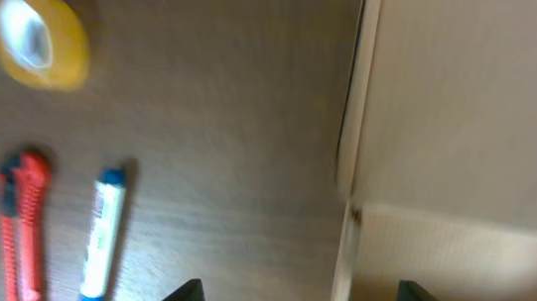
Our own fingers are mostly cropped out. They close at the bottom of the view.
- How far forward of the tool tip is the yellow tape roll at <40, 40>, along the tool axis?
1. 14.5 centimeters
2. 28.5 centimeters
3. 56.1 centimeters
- 1.
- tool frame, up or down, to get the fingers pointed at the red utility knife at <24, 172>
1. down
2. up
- 1.
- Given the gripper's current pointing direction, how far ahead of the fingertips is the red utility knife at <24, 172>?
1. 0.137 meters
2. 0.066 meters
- 1.
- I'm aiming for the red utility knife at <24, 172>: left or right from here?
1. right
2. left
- 2.
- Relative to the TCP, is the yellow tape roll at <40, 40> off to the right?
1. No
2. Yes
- 1.
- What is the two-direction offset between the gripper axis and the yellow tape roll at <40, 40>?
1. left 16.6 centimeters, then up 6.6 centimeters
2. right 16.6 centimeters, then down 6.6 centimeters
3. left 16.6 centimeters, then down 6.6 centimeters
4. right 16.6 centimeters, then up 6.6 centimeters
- 1.
